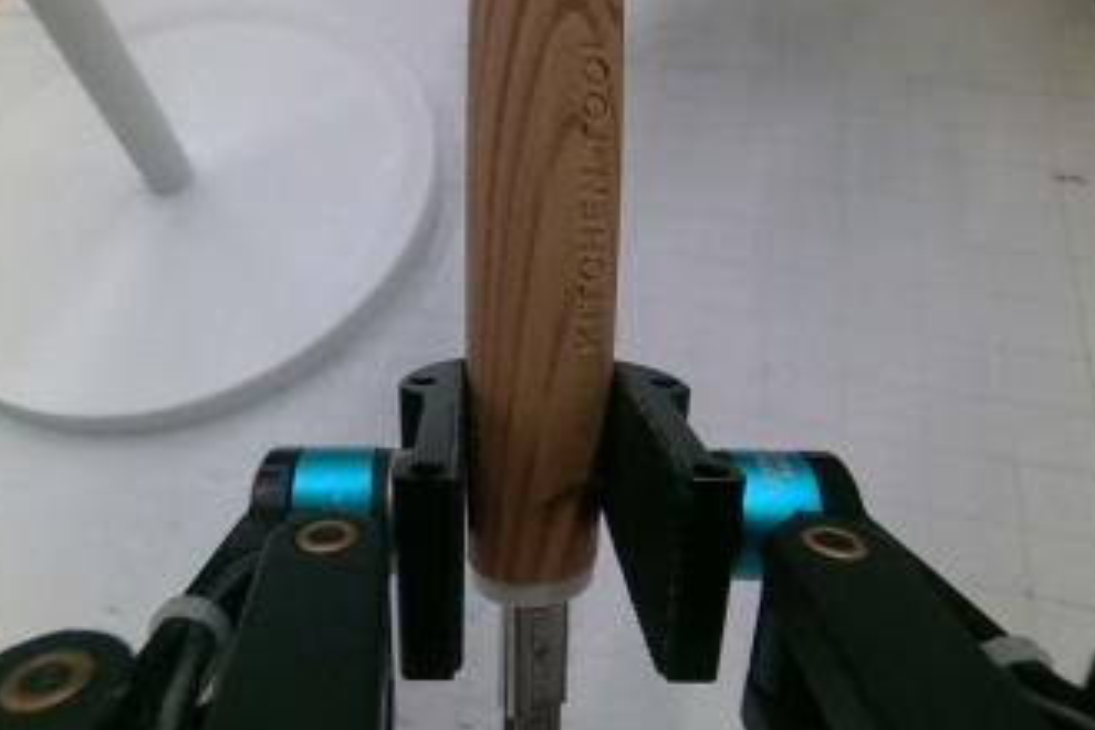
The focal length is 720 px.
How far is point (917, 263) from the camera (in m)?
0.244
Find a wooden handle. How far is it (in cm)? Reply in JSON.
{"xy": [542, 31], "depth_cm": 8.5}
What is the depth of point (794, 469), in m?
0.076
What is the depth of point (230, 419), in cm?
24.0
